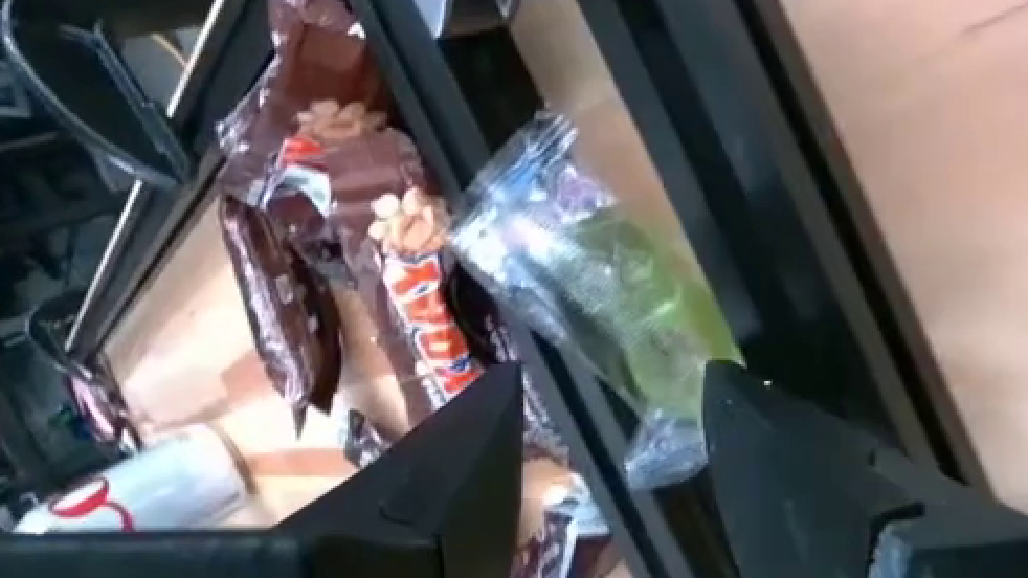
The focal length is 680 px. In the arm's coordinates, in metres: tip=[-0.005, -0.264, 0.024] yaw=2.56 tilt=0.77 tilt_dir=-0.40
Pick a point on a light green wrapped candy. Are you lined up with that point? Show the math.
Light green wrapped candy: at (599, 294)
Where the gripper would land if it went straight down: (688, 342)
Gap right in the image ≈ -0.017 m
Gap up in the image ≈ 0.006 m
Image right, in the arm's axes = (cos(yaw), sin(yaw)) = (cos(2.56), sin(2.56)) = (-0.836, 0.549)
Image up, in the arm's axes = (-sin(yaw), cos(yaw)) = (-0.549, -0.836)
Move = gap right * image right + gap up * image up = -0.017 * (-0.836, 0.549) + 0.006 * (-0.549, -0.836) = (0.011, -0.014) m
Target = tip + move = (-0.005, -0.264) + (0.011, -0.014) = (0.006, -0.278) m
Length of the move = sqrt(0.011^2 + (-0.014)^2) = 0.018 m
Lined up (within 0.02 m)? 0.018 < 0.02, so yes
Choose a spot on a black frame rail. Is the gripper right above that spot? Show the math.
Black frame rail: at (426, 80)
Where the gripper would land if it went straight down: (688, 342)
Gap right in the image ≈ -0.061 m
Gap up in the image ≈ 0.038 m
Image right, in the arm's axes = (cos(yaw), sin(yaw)) = (cos(2.56), sin(2.56)) = (-0.836, 0.549)
Image up, in the arm's axes = (-sin(yaw), cos(yaw)) = (-0.549, -0.836)
Move = gap right * image right + gap up * image up = -0.061 * (-0.836, 0.549) + 0.038 * (-0.549, -0.836) = (0.030, -0.065) m
Target = tip + move = (-0.005, -0.264) + (0.030, -0.065) = (0.025, -0.329) m
Length of the move = sqrt(0.030^2 + (-0.065)^2) = 0.072 m
Lined up (within 0.02 m)? 0.072 >= 0.02, so no
